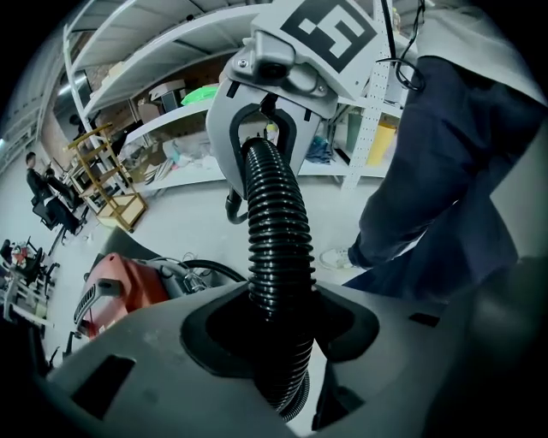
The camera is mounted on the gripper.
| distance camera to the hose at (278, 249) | 3.3 inches |
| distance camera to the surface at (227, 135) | 3.5 inches |
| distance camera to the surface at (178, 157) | 34.5 inches |
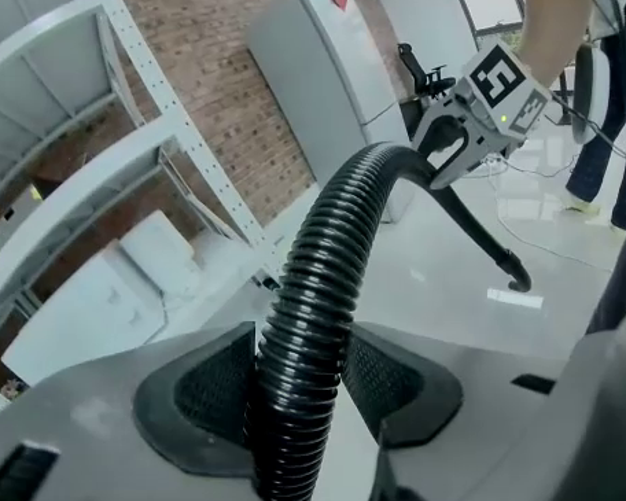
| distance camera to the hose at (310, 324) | 3.9 inches |
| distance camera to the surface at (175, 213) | 37.1 inches |
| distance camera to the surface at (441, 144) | 10.7 inches |
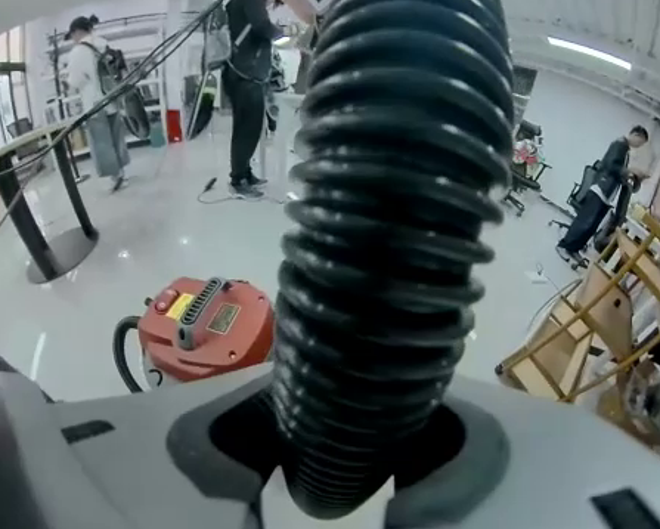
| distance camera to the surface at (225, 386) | 3.0 inches |
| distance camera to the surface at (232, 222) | 53.4 inches |
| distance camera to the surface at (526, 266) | 56.1 inches |
